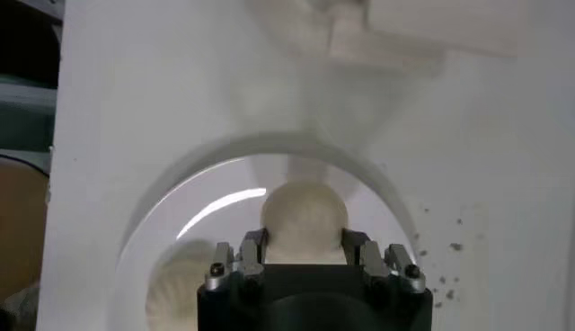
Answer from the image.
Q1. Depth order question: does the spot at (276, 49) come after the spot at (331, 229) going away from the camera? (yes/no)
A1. Yes.

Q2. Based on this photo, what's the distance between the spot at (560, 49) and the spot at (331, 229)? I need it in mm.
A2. Roughly 359 mm.

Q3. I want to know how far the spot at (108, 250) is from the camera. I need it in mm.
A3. Roughly 301 mm.

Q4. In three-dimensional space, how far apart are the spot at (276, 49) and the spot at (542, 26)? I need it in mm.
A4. Roughly 314 mm.

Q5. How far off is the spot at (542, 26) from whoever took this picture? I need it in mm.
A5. Roughly 343 mm.

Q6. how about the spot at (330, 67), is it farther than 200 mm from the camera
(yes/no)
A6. Yes.

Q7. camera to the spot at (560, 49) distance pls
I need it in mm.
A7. Roughly 346 mm.

